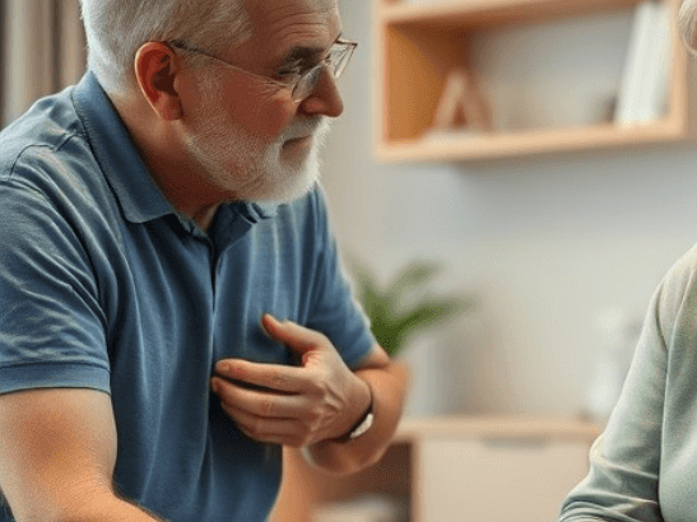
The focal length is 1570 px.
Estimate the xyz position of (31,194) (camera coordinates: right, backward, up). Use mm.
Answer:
(-323, -1638, 68)

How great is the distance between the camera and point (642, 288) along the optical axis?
13.2 feet

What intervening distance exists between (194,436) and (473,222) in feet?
8.90

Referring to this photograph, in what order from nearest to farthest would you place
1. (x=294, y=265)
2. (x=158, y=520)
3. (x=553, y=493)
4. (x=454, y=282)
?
1. (x=158, y=520)
2. (x=294, y=265)
3. (x=553, y=493)
4. (x=454, y=282)

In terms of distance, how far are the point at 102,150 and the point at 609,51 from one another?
2.53m

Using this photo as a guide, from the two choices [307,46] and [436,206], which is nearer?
[307,46]

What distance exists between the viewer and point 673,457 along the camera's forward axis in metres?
1.66

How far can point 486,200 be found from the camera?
440 centimetres

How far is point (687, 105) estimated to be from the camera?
145 inches

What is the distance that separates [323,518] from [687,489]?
2.79m

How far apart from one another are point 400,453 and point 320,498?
0.88ft

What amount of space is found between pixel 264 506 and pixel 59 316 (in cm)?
47

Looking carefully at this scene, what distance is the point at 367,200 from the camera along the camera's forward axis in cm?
475

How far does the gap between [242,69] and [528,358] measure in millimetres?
2622

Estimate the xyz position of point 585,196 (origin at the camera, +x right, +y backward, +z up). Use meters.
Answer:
(0.63, -4.17, 0.17)

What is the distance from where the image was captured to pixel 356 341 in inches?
83.4

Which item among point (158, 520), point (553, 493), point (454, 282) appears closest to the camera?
point (158, 520)

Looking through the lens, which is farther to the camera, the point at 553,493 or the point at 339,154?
the point at 339,154

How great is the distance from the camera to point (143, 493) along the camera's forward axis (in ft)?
5.63

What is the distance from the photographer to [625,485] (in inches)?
67.1

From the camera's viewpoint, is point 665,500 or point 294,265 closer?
point 665,500

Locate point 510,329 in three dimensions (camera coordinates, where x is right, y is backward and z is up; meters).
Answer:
(0.45, -4.33, -0.19)

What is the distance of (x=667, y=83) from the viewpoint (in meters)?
3.75
